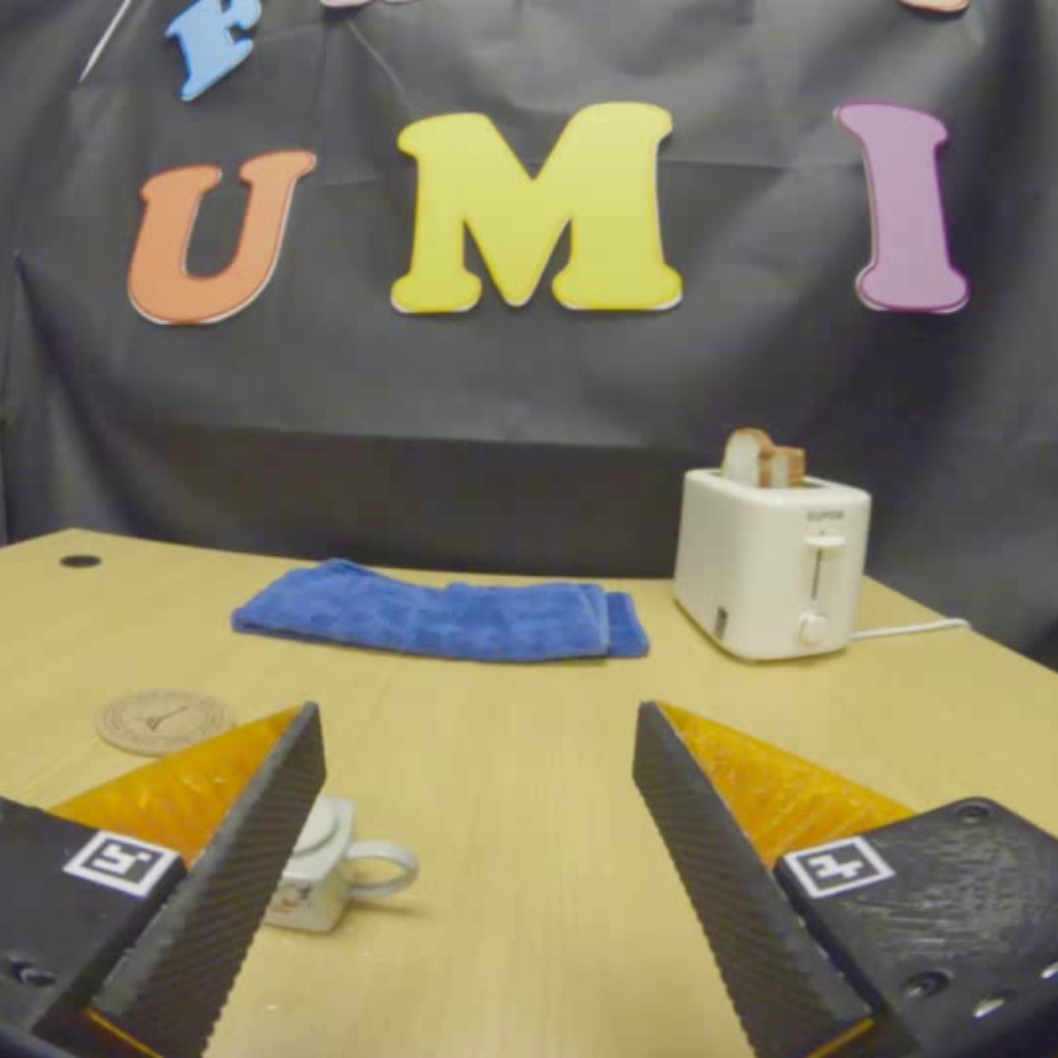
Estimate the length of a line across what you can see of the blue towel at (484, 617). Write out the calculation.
Physical size ≈ 36.5 cm
Endpoints: (256, 596), (644, 632)
Size in the image = √((644 - 256)² + (632 - 596)²) = 390 px
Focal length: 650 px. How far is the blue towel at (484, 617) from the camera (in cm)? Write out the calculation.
Distance = focal length · physical size / size in the image = 650 · 36.5 / 390 = 60.8 cm
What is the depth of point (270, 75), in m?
0.790
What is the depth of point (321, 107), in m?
0.787
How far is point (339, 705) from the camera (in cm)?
42.8
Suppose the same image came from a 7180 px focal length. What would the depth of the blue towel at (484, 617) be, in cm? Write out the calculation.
Distance = focal length · physical size / size in the image = 7180 · 36.5 / 390 = 672.0 cm
